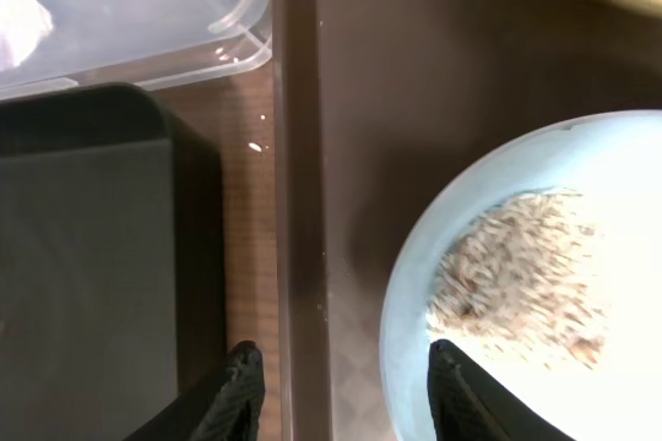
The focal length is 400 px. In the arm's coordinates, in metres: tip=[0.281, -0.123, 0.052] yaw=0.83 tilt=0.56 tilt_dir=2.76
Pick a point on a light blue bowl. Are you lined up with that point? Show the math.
Light blue bowl: pixel (644, 153)
Where the gripper would land: (371, 319)
Gap right in the image ≈ 0.079 m
Gap up in the image ≈ 0.053 m
Image right, in the arm's axes = (cos(yaw), sin(yaw)) = (cos(0.83), sin(0.83)) = (0.675, 0.738)
Image up, in the arm's axes = (-sin(yaw), cos(yaw)) = (-0.738, 0.675)
Move = gap right × image right + gap up × image up = 0.079 × (0.675, 0.738) + 0.053 × (-0.738, 0.675) = (0.014, 0.094) m
New position = tip + move = (0.281, -0.123) + (0.014, 0.094) = (0.295, -0.029) m
Distance to move = √(0.014² + 0.094²) = 0.095 m
Lined up (within 0.02 m)? 0.095 ≥ 0.02, so no
